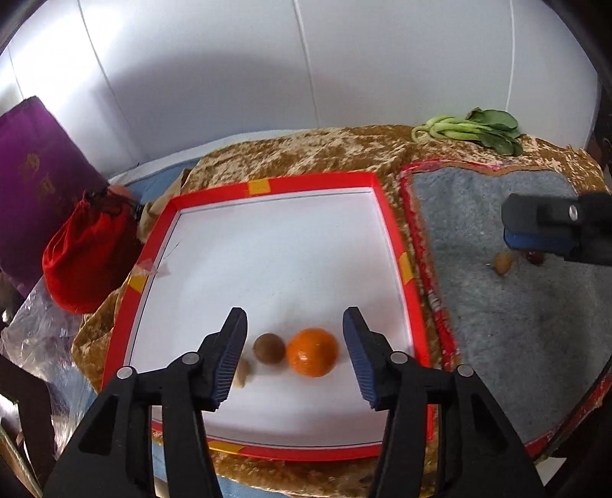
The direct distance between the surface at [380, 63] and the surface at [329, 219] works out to 11 in.
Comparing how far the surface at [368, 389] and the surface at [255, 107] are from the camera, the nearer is the surface at [368, 389].
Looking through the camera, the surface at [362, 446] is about 4 in away.
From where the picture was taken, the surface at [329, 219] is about 9 in away.
